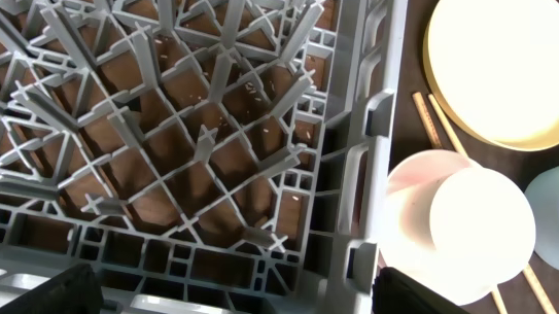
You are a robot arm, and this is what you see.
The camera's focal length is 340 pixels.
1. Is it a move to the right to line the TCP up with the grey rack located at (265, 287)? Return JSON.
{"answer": true}
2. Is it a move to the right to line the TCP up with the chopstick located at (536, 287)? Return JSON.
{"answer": true}
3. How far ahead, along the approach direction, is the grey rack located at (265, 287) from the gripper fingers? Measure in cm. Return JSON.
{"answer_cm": 12.4}
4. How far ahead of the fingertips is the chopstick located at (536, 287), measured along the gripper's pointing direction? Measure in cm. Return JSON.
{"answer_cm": 15.9}
